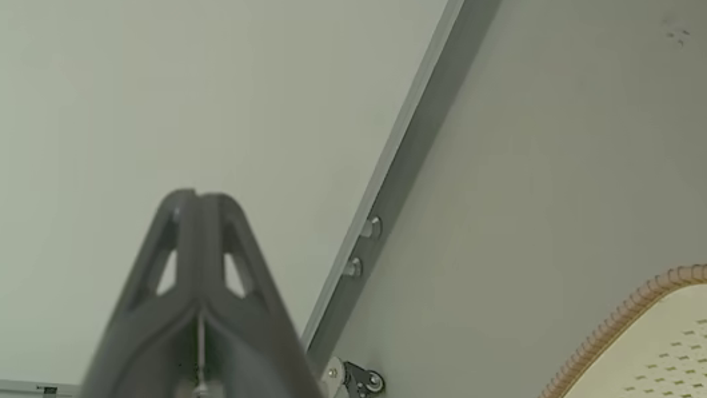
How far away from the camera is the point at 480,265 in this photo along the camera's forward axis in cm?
86.5

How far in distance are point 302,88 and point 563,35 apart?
29.7 centimetres

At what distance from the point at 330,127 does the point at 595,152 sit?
31.9 centimetres

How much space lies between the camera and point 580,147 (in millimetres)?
743

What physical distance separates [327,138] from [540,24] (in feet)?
0.942

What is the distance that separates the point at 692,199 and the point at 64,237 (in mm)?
725

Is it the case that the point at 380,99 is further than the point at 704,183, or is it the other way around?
the point at 380,99

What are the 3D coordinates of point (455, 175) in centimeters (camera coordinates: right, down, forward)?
(12.8, -3.1, 93.2)

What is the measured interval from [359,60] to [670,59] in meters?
0.334

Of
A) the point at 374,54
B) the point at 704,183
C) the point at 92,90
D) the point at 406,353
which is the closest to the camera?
the point at 704,183

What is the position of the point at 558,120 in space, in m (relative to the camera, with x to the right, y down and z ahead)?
(0.211, -0.085, 0.776)

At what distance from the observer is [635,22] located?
695 mm

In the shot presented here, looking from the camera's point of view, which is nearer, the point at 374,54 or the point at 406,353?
the point at 374,54

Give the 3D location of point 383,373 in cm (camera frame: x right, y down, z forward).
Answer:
(3.8, 25.9, 103.6)

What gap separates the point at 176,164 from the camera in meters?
0.864

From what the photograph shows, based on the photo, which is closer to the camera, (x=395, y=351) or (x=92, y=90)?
(x=92, y=90)

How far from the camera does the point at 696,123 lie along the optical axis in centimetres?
63.2

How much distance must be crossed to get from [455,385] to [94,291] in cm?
51.9

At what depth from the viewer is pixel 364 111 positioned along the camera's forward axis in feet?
2.968

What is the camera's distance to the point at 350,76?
2.836ft

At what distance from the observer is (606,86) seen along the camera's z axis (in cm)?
72.2

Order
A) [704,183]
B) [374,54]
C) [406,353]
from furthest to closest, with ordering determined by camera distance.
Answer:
[406,353], [374,54], [704,183]

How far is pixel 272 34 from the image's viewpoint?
796 millimetres
